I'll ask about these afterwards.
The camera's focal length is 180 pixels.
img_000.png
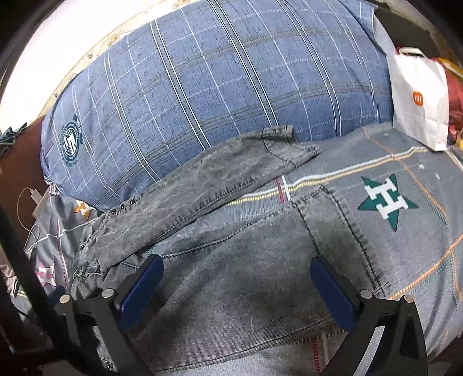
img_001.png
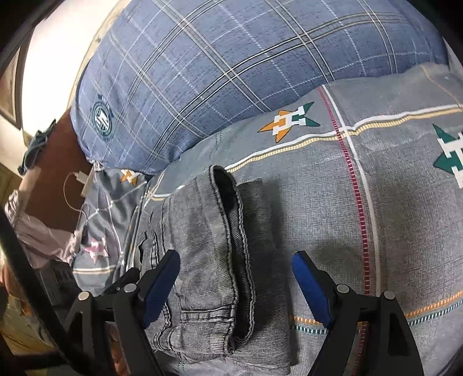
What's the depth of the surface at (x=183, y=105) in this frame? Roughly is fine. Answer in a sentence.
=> In camera coordinates, the surface at (x=183, y=105) has a depth of 32 centimeters.
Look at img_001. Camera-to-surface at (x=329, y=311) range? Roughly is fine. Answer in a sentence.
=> The z-distance from the camera to the surface at (x=329, y=311) is 6 centimeters.
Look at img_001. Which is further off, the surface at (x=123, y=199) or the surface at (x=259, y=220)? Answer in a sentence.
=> In terms of distance to the camera, between the surface at (x=123, y=199) and the surface at (x=259, y=220) the larger belongs to the surface at (x=123, y=199).
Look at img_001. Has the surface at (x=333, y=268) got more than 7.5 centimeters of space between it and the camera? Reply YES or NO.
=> YES.
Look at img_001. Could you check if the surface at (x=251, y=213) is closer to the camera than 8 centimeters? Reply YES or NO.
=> NO.
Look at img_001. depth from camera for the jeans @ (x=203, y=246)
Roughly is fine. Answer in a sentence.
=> Looking through the camera, the jeans @ (x=203, y=246) are about 15 centimeters away.
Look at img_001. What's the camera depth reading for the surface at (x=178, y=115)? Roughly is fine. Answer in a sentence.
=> The estimated depth of the surface at (x=178, y=115) from the camera is 34 centimeters.
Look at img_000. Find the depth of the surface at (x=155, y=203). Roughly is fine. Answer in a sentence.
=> The distance between the lens and the surface at (x=155, y=203) is 35 centimeters.
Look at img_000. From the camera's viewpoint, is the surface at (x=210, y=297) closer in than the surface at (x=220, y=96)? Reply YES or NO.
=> YES.
